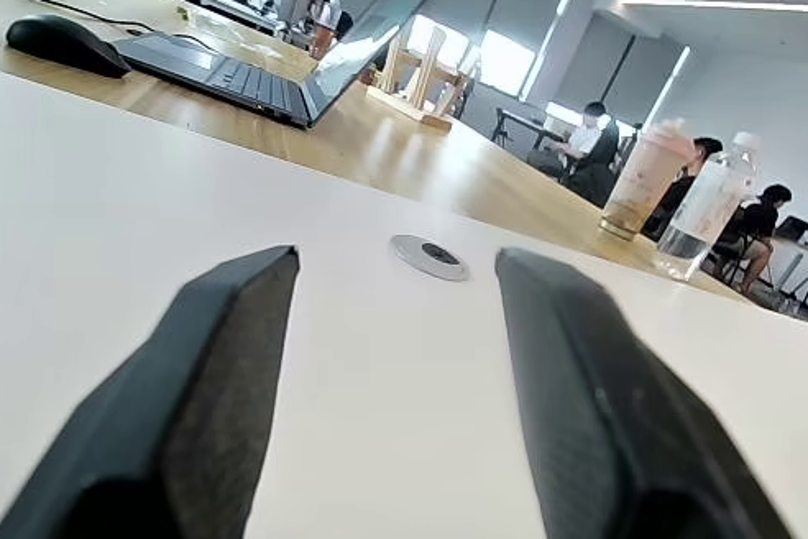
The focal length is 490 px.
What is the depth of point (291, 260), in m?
0.098
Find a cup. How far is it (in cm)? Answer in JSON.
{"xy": [642, 181], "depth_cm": 73.4}
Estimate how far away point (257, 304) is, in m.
0.079
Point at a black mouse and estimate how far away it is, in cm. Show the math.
Position in the image: (66, 43)
Endpoints: (64, 64), (76, 21)
Size in pixels = √((76 − 64)² + (64 − 21)²) = 45 px
Actual size ≈ 3.8 cm
Distance = focal length × actual size / size in pixels = 490 × 3.8 / 45 = 41.4 cm
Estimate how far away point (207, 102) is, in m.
0.495
